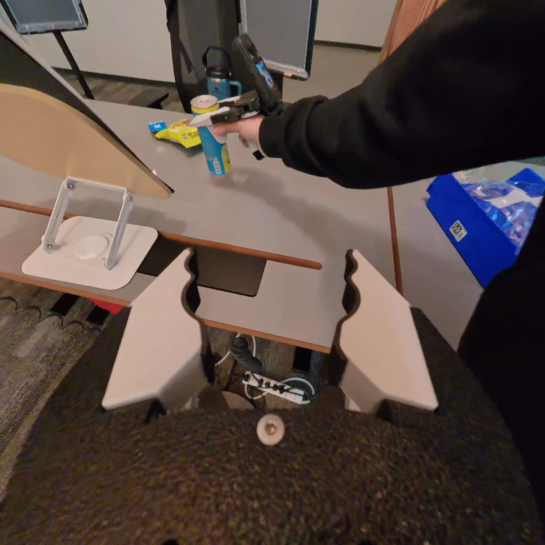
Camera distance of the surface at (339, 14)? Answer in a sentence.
Seen from the camera, the surface at (339, 14) lies at a depth of 3.890 m.
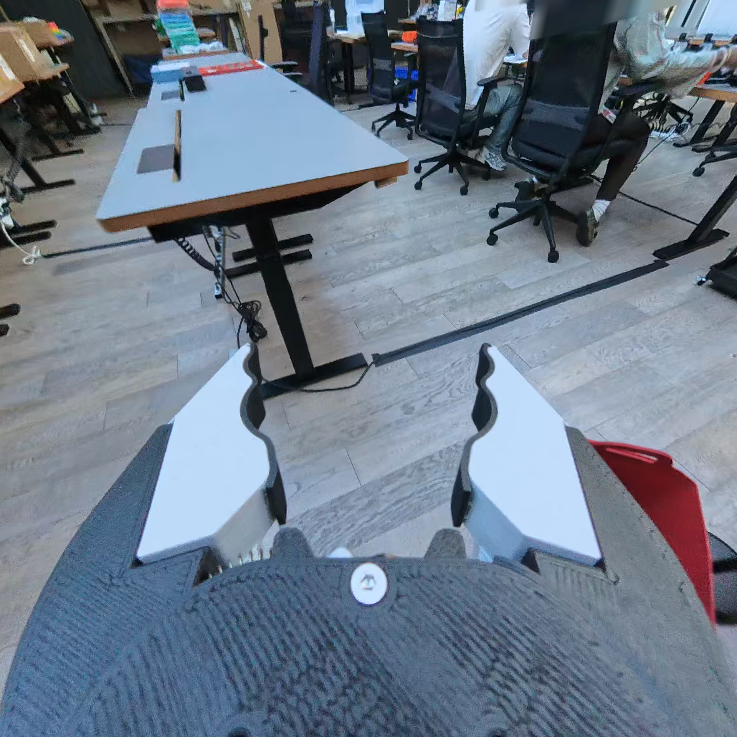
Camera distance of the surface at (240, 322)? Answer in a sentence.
Seen from the camera, the surface at (240, 322) lies at a depth of 1.698 m.
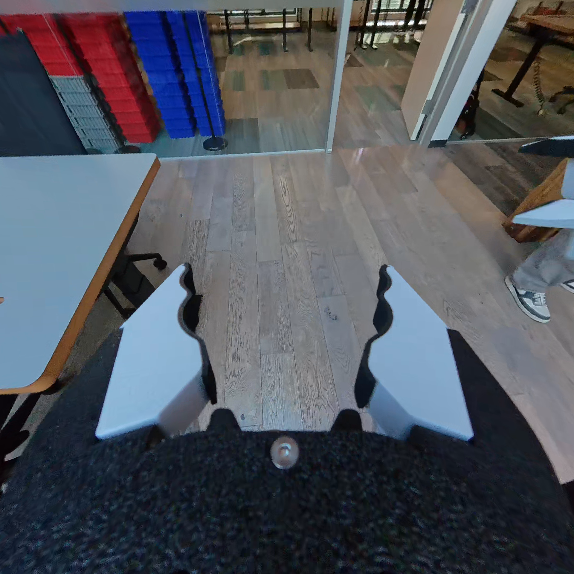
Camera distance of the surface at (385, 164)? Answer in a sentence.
Seen from the camera, the surface at (385, 164) lies at a depth of 2.206 m.
